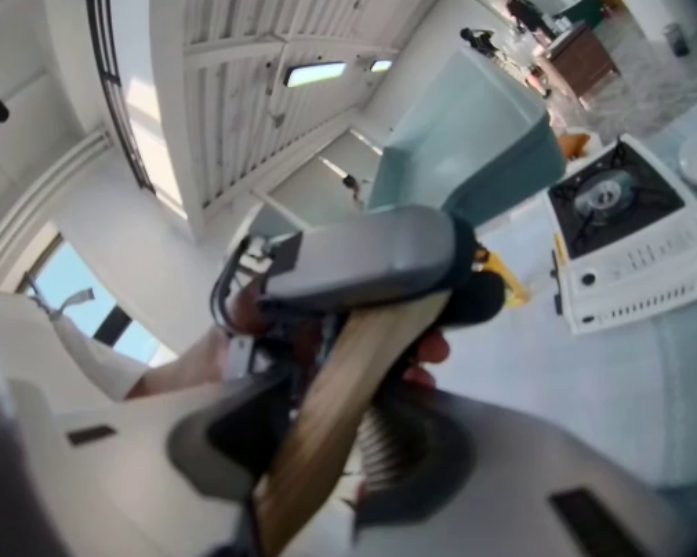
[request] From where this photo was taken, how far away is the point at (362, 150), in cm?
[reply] Somewhere near 464.7 cm.
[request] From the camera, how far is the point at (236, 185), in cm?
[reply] 259.6 cm.
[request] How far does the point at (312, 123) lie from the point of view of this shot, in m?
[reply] Around 3.479 m.
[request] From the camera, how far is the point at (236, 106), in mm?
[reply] Looks like 1517 mm.
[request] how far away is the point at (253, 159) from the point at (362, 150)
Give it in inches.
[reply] The distance is about 119.3 in.
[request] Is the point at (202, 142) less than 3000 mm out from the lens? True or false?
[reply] True
